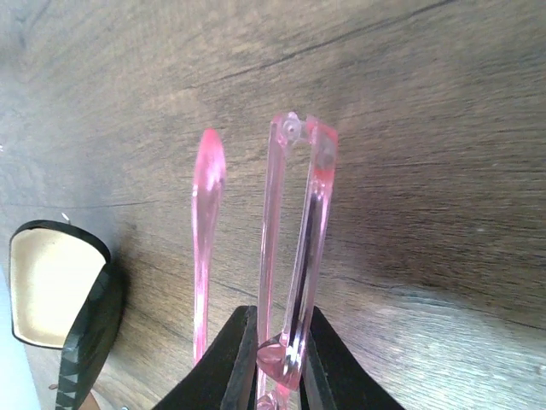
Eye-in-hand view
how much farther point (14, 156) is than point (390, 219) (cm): 25.5
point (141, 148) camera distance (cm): 17.7
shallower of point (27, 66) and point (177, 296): point (177, 296)
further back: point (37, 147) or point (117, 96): point (37, 147)
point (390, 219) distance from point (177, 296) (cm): 13.4
